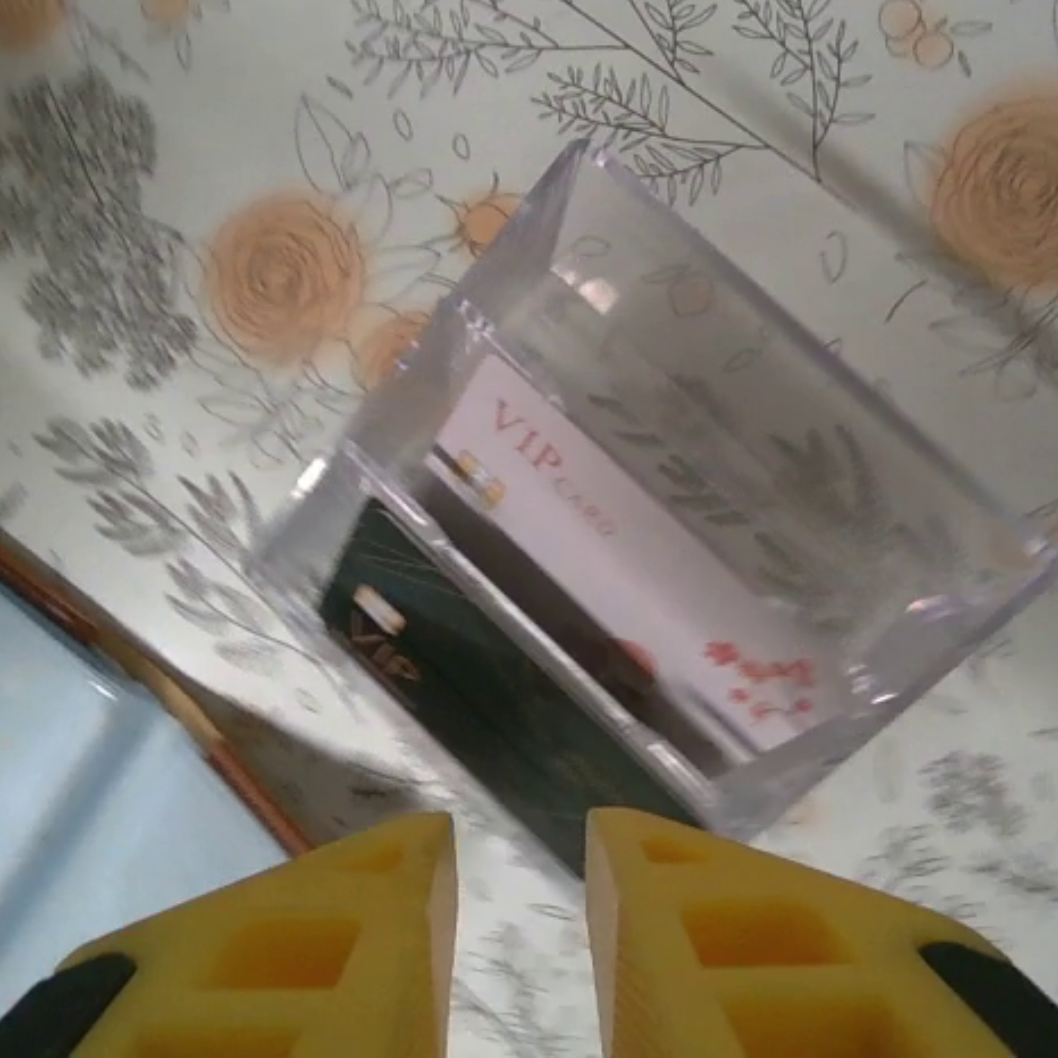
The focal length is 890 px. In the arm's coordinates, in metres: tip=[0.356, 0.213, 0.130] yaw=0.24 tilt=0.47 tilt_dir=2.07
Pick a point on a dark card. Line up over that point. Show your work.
Dark card: pixel (484, 684)
Spot straight below the gripper: (567, 709)
Offset right in the image ~ -0.016 m
Offset up in the image ~ 0.003 m
Image right, in the arm's axes = (cos(yaw), sin(yaw)) = (cos(0.24), sin(0.24)) = (0.971, 0.238)
Image up, in the arm's axes = (-sin(yaw), cos(yaw)) = (-0.238, 0.971)
Move = offset right * image right + offset up * image up = -0.016 * (0.971, 0.238) + 0.003 * (-0.238, 0.971) = (-0.016, -0.001) m
Goal = tip + move = (0.356, 0.213) + (-0.016, -0.001) = (0.340, 0.212) m
Distance to move = sqrt((-0.016)**2 + (-0.001)**2) = 0.016 m
Lined up to begin with (within 0.02 m)? 0.016 < 0.02, so yes
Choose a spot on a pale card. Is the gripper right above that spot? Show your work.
Pale card: pixel (641, 568)
Spot straight below the gripper: (567, 709)
Offset right in the image ~ 0.015 m
Offset up in the image ~ 0.026 m
Image right, in the arm's axes = (cos(yaw), sin(yaw)) = (cos(0.24), sin(0.24)) = (0.971, 0.238)
Image up, in the arm's axes = (-sin(yaw), cos(yaw)) = (-0.238, 0.971)
Move = offset right * image right + offset up * image up = 0.015 * (0.971, 0.238) + 0.026 * (-0.238, 0.971) = (0.008, 0.029) m
Goal = tip + move = (0.356, 0.213) + (0.008, 0.029) = (0.364, 0.242) m
Distance to move = sqrt(0.008**2 + 0.029**2) = 0.030 m
Lined up (within 0.02 m)? 0.030 >= 0.02, so no
